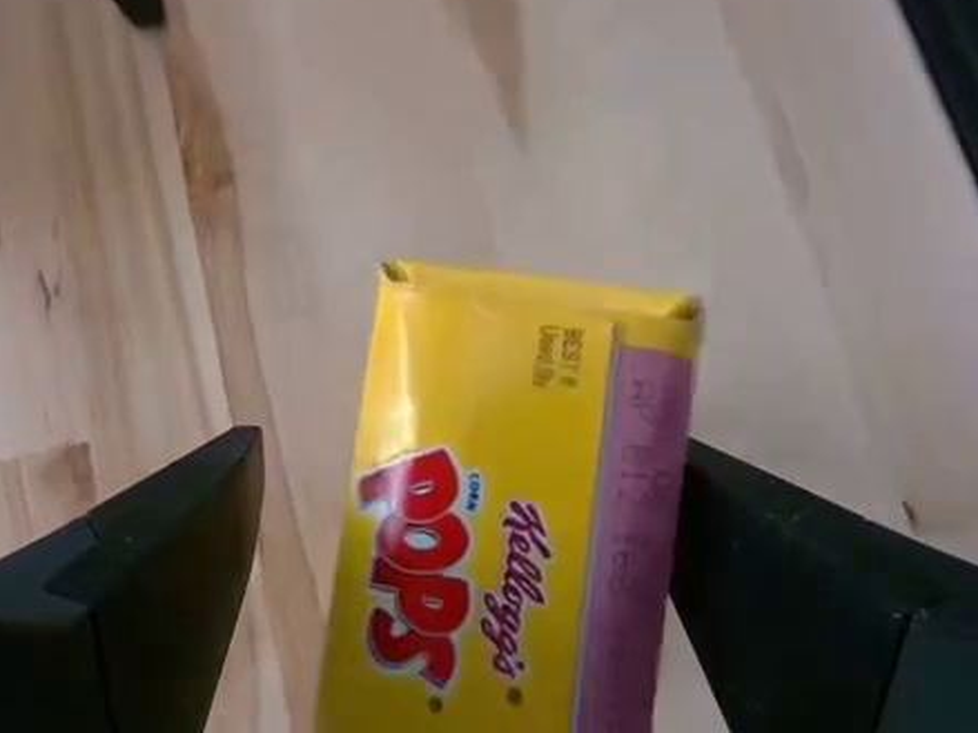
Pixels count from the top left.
Looking at the image, how far left or right of the fingertips is the yellow cereal box located at <513, 513>?
Answer: 0.3 centimeters to the right
